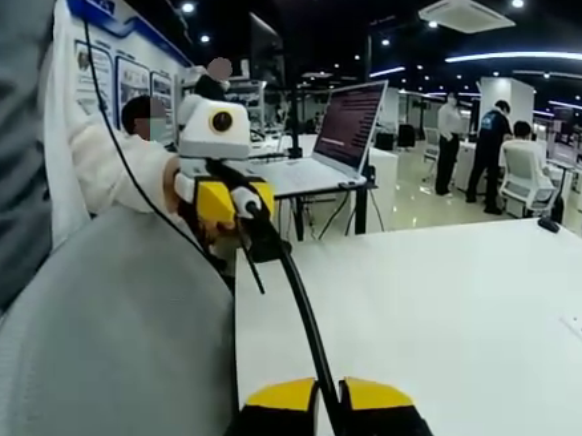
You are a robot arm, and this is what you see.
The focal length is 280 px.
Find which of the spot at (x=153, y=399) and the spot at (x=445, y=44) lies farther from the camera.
spot at (x=445, y=44)

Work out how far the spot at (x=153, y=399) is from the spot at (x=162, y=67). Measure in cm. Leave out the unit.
399.7

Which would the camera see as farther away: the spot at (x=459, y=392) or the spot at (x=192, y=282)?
spot at (x=192, y=282)

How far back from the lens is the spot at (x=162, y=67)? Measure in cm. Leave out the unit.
310.0

